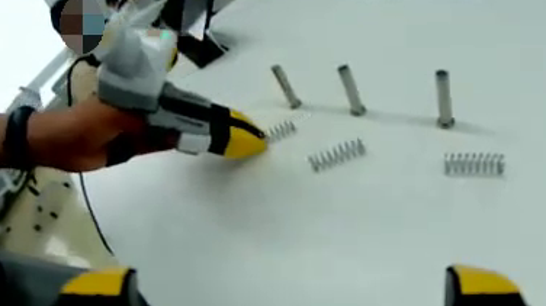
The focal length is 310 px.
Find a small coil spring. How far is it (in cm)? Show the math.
Location: (350, 150)
Endpoints: (311, 164), (363, 145)
Apparent size = √((363 - 311)² + (164 - 145)²) = 55 px
Physical size ≈ 5.1 cm
Distance = focal length × physical size / apparent size = 310 × 5.1 / 55 = 28.7 cm
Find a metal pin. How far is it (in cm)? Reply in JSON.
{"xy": [356, 109], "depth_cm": 30.9}
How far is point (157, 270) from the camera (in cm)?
26.4
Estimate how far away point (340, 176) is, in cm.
26.8
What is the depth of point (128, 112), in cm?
24.9
